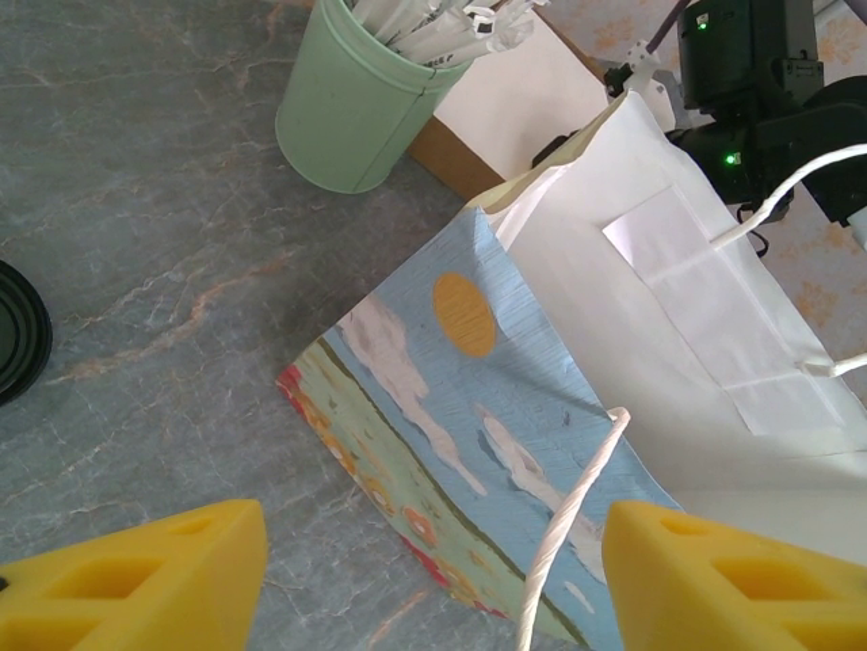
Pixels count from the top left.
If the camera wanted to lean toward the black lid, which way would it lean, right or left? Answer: Left.
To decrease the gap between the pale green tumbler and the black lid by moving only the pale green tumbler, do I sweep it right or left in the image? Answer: Left.
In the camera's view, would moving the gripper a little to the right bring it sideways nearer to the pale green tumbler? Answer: No.
